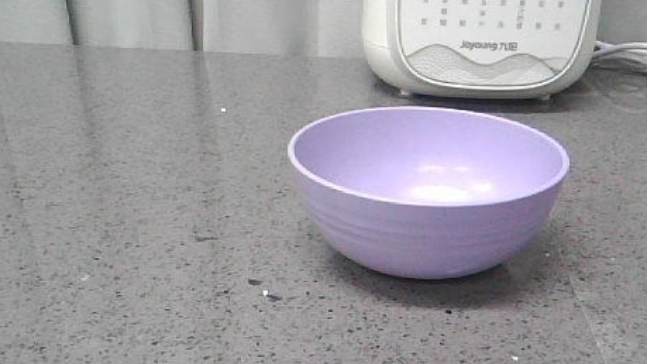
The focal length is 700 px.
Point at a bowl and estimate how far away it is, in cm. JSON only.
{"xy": [444, 210], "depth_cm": 28.4}
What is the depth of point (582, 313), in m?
0.321
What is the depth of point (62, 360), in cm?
28.2
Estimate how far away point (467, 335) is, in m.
0.304
